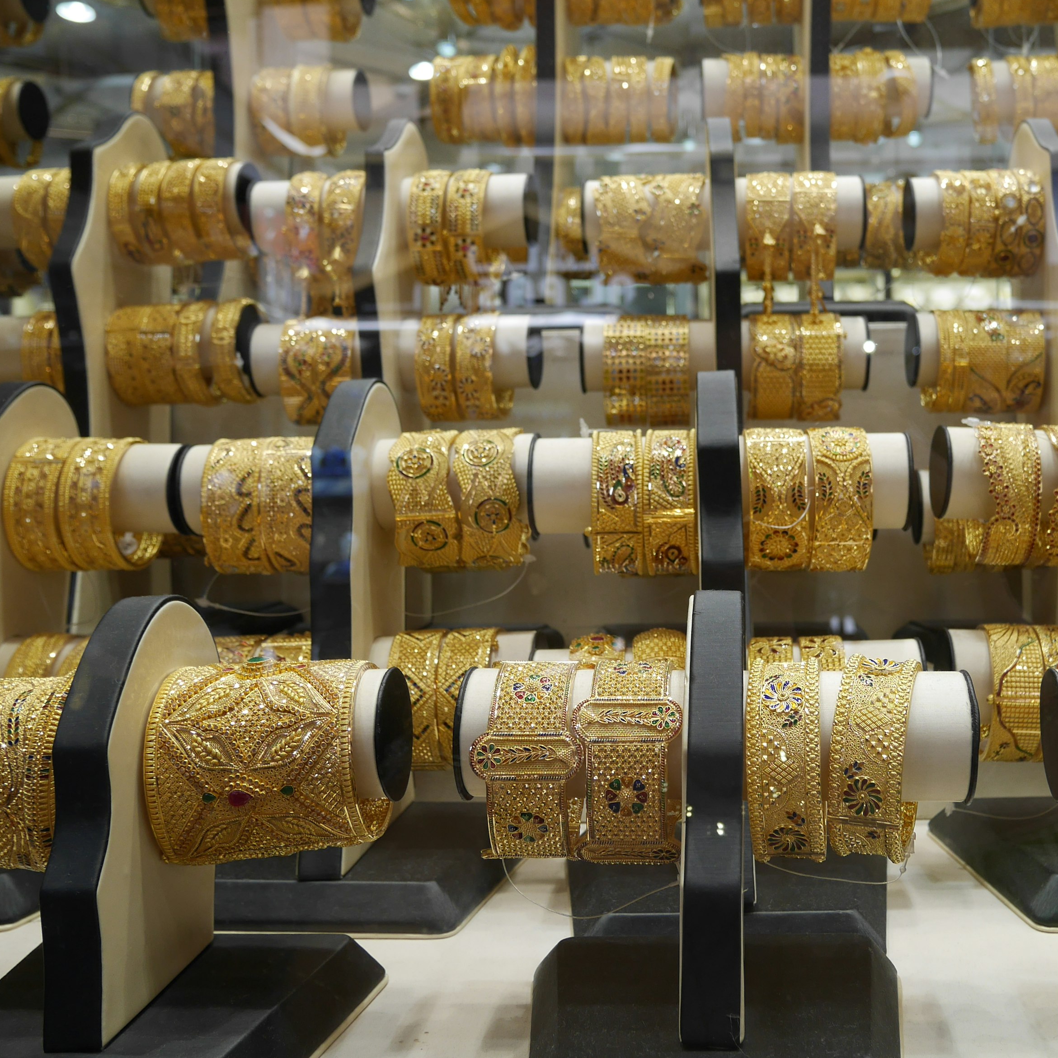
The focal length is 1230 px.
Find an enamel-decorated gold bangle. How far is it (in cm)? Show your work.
Location: (251, 786)
Edges: (145, 779), (350, 748)
Size in the image = √((350 − 145)² + (779 − 748)²) = 207 px
Real size ≈ 6.3 cm
Depth = focal length × real size ÷ size in the image = 1230 × 6.3 ÷ 207 = 37.4 cm
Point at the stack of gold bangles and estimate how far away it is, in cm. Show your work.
Location: (832, 779)
Edges: (825, 666), (825, 859)
Size in the image = 859 − 666 = 193 px
Real size ≈ 5.9 cm
Depth = focal length × real size ÷ size in the image = 1230 × 5.9 ÷ 193 = 37.6 cm
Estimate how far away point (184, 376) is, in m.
0.56
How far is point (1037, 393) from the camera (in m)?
0.56
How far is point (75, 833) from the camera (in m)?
0.36
